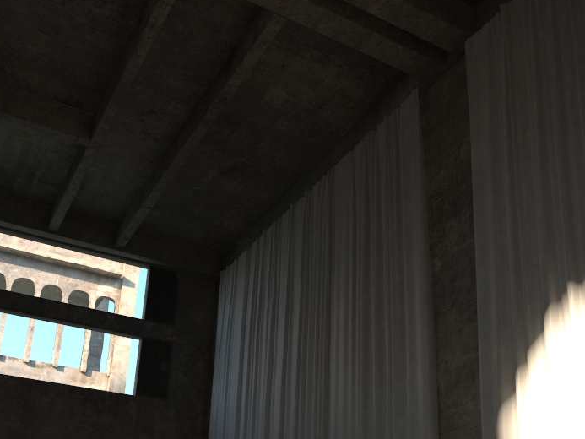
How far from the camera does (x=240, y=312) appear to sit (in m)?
15.8

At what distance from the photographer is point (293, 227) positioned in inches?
569

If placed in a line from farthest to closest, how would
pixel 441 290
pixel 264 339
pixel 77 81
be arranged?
pixel 264 339 → pixel 77 81 → pixel 441 290

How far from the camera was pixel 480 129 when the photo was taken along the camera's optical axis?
982 cm

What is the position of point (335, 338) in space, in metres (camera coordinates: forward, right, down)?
(11.72, 0.68, 1.88)

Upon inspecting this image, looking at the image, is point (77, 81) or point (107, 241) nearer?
point (77, 81)

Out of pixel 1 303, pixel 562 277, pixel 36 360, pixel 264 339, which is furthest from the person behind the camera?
pixel 36 360

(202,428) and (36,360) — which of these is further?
(36,360)

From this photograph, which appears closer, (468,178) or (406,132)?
(468,178)

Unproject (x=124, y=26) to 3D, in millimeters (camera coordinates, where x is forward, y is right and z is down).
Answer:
(11888, -2472, -2799)

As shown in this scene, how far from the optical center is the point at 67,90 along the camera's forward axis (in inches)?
522

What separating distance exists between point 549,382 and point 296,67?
698 centimetres

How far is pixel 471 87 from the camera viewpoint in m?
10.3

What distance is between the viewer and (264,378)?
1377cm

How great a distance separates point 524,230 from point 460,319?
1.50 meters

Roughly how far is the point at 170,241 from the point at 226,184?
9.62 ft

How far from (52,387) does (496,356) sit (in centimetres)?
1035

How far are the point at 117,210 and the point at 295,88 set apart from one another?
18.9ft

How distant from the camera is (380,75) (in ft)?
40.9

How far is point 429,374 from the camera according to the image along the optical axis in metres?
9.30

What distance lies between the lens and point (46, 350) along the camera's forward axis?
41.7 metres

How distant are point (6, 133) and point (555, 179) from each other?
10238mm

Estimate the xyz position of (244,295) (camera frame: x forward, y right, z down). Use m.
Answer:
(15.71, -1.02, 1.61)
